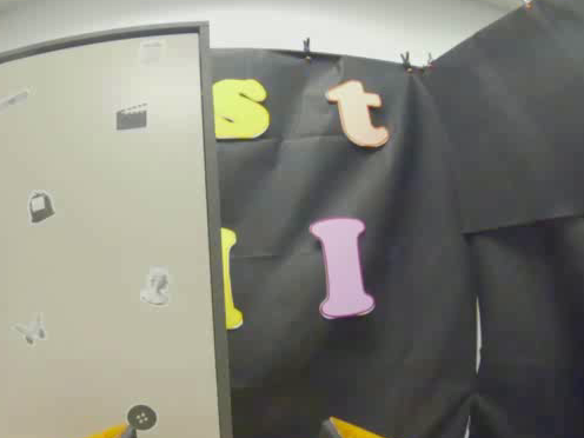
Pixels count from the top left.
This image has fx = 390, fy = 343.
Does the gap between the lens and the cabinet at (97, 264) exceed 18 cm? (yes/no)
Yes.
Tell me the distance from the camera to point (252, 309). Answer in cm. Number only.
102.3
Depth of point (433, 386) from the viewer, in cm? Number only.
99.8
Need the closer of point (187, 403) and point (207, 24) to the camera.
point (187, 403)
Point (37, 363) is it farther from camera than point (385, 363)? (yes/no)
No.
Point (123, 177): more than 21 cm from the lens or not? (yes/no)
Yes.
Give me the direct distance from point (433, 386) to the cabinet at (97, 264). Answer in cm. Number only.
103.0
